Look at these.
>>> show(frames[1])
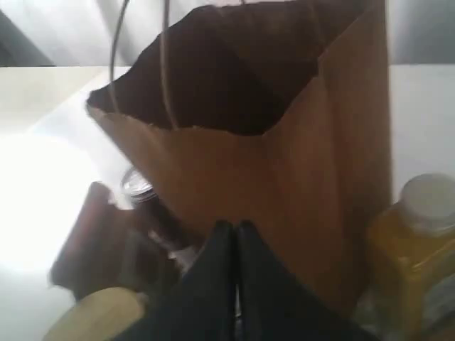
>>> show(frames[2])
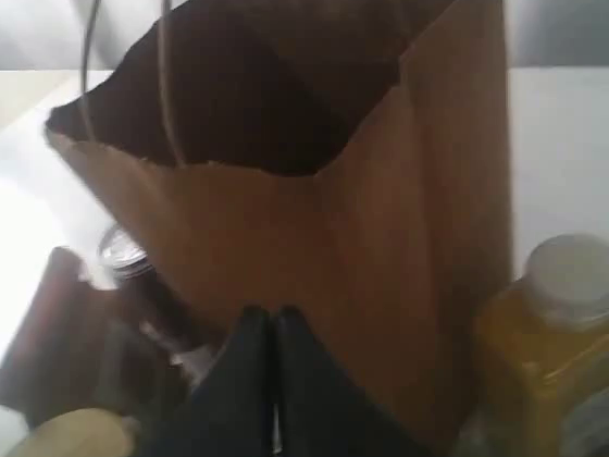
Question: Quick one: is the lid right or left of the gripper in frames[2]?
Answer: right

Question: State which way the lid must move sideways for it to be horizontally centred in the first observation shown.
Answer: left

